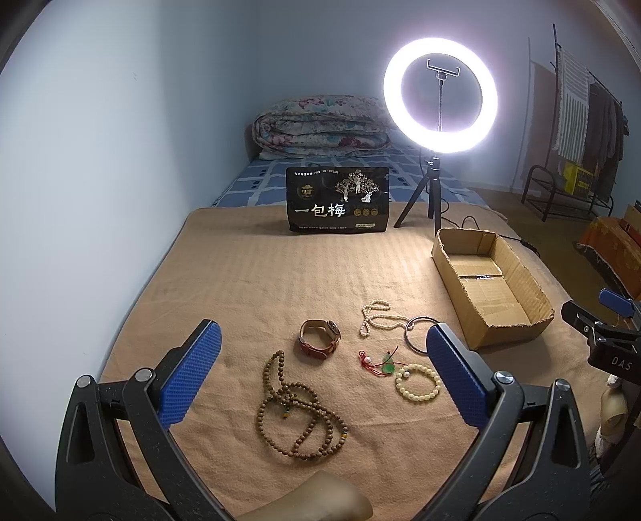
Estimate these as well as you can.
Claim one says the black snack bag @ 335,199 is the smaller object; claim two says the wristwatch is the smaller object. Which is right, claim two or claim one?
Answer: claim two
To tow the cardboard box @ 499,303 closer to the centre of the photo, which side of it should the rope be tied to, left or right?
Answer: left
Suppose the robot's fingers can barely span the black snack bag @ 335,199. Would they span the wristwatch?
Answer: yes
